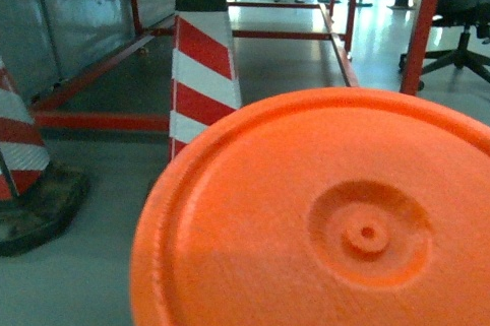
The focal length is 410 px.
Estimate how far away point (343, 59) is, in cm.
194.1
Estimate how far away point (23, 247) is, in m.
0.943
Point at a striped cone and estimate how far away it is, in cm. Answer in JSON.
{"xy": [205, 93], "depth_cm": 88.9}
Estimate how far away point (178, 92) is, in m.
0.888
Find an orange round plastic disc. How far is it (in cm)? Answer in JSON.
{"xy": [353, 253], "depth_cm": 7.7}
